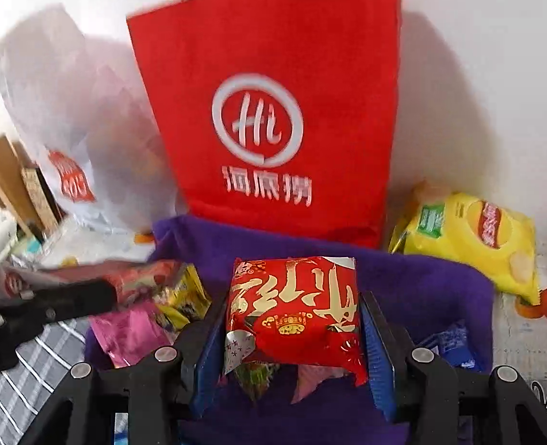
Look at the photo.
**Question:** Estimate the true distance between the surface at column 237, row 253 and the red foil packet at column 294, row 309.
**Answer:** Around 23.1 cm.

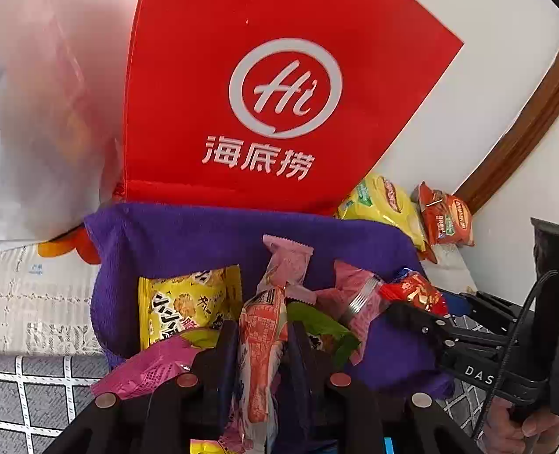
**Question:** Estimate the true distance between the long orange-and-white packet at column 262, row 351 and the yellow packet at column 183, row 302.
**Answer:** Around 8.5 cm.

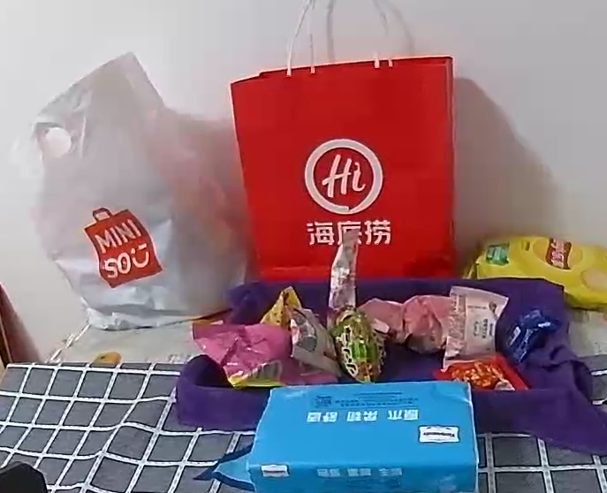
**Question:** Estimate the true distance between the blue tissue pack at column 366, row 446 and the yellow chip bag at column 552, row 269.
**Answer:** Around 35.5 cm.

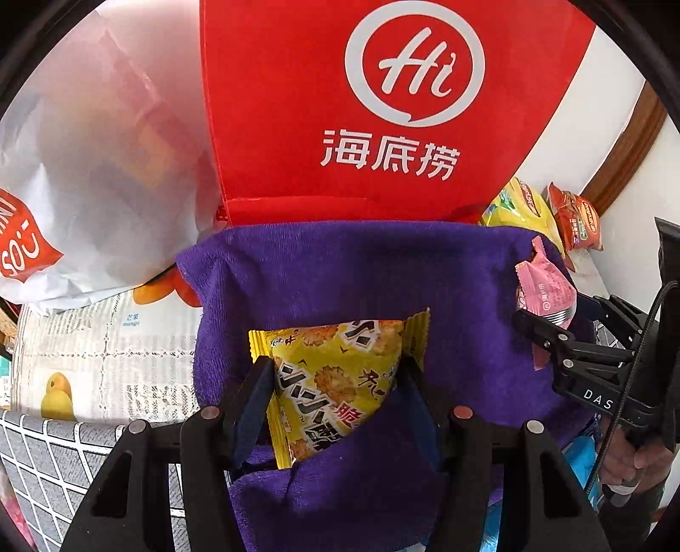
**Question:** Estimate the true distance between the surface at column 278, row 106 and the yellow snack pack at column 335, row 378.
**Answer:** Around 13.6 cm.

